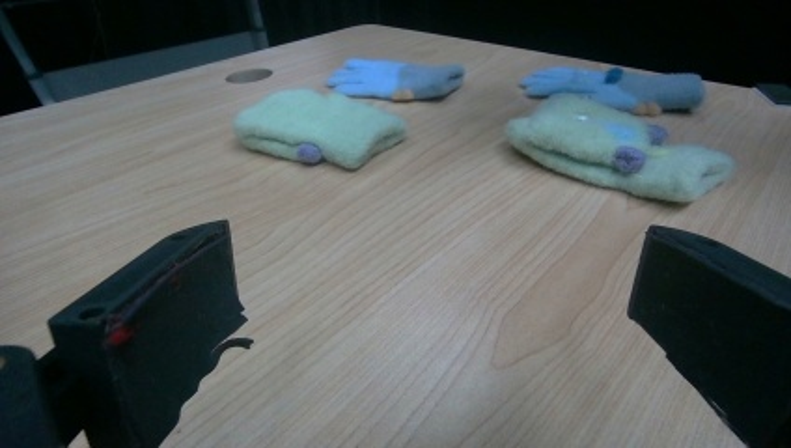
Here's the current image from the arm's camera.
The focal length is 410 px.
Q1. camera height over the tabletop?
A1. Roughly 5.1 in.

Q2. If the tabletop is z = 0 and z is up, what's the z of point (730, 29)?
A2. Roughly 1.2 in.

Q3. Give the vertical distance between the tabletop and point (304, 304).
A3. Roughly 0.0 in.

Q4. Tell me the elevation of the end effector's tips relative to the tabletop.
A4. Roughly 2.2 in.

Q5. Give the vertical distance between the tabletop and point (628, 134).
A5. Roughly 0.9 in.

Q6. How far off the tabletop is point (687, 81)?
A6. Roughly 0.9 in.

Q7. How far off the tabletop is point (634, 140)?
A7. Roughly 0.9 in.

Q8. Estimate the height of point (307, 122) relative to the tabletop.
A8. Roughly 0.8 in.

